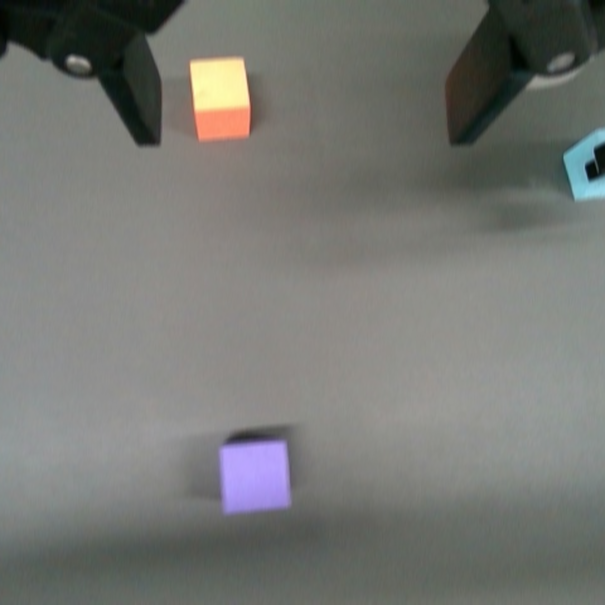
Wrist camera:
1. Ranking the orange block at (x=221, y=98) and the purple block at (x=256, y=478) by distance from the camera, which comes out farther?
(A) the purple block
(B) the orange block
B
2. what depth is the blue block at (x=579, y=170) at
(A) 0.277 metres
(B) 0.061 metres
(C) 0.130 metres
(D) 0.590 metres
D
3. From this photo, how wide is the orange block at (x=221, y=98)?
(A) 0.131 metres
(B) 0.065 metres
B
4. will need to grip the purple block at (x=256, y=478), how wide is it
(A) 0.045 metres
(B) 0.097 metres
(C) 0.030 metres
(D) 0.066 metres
D
